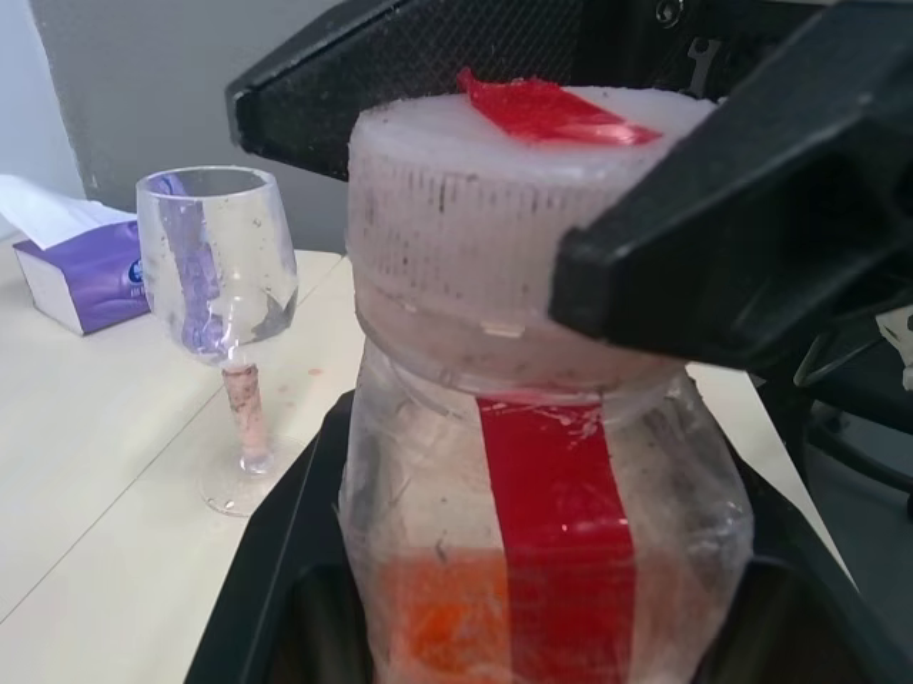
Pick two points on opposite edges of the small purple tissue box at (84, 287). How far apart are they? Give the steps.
True size ≈ 8.1 cm
Endpoints: (75, 237), (93, 331)
Apparent size = √((93 − 75)² + (331 − 237)²) = 96 px
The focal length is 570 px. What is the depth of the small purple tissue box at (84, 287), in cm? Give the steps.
Distance = focal length × true size ÷ apparent size = 570 × 8.1 ÷ 96 = 48.1 cm
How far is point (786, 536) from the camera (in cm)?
6.1
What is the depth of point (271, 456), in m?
0.344
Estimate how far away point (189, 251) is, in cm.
23.9
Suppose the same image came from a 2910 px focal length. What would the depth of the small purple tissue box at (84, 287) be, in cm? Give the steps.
Distance = focal length × true size ÷ apparent size = 2910 × 8.1 ÷ 96 = 245.5 cm
